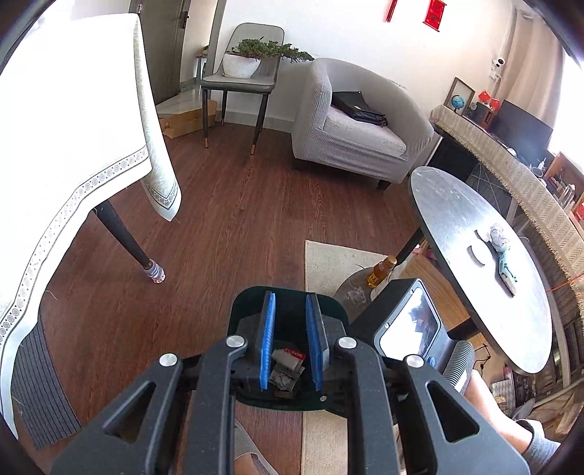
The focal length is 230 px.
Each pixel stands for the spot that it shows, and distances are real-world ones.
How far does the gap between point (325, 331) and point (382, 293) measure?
98 millimetres

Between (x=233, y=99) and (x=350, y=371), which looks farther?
(x=233, y=99)

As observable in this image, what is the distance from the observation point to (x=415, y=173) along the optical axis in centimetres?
34.9

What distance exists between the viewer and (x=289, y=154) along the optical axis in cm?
134.2

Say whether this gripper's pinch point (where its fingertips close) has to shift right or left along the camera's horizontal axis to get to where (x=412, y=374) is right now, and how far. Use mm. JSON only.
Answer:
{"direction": "right", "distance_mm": 41}

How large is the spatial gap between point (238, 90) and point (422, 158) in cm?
140.0

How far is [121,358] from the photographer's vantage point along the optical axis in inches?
17.52

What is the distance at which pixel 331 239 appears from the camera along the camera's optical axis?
3.072 feet

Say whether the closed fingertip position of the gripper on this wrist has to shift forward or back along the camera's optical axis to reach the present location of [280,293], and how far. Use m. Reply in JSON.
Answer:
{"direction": "forward", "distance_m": 0.288}

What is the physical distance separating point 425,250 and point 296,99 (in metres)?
1.46

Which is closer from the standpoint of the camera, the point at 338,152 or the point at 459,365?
the point at 459,365

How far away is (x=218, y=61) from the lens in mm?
1135

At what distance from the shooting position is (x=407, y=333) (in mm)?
137

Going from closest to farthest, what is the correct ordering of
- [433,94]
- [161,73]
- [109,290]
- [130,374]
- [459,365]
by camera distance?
[459,365], [130,374], [109,290], [433,94], [161,73]

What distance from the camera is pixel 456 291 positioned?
19.5 centimetres

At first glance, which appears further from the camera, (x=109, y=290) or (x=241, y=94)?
(x=241, y=94)

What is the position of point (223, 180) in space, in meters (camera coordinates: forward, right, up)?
(1.037, -0.326, 0.302)

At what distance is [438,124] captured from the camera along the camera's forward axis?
1.29m

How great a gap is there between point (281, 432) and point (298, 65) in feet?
6.03

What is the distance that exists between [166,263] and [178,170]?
0.58m

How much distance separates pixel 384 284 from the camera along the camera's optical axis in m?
0.56

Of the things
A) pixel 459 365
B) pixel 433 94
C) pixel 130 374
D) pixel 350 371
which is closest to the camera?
pixel 350 371

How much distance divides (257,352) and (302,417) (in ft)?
1.95

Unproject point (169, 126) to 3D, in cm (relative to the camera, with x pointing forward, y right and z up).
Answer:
(125.8, -84.9, 81.4)

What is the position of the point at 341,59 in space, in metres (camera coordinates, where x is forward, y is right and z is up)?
(1.125, 0.355, 1.247)

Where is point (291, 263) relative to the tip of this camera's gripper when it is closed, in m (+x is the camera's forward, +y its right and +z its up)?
(0.679, 0.007, -0.043)

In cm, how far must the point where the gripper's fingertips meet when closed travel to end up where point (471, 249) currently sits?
28.6
